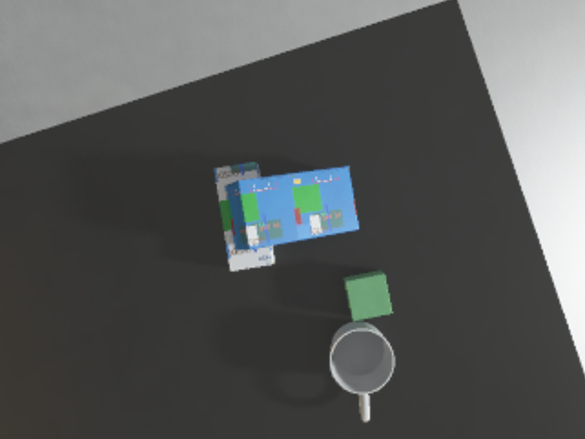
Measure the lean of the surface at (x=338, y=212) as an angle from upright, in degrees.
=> 63
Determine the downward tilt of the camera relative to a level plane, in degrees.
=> 88
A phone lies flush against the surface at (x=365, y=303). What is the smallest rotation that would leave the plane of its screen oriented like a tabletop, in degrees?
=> 0
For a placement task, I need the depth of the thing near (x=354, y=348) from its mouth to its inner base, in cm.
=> 7
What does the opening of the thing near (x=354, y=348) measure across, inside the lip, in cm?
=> 7
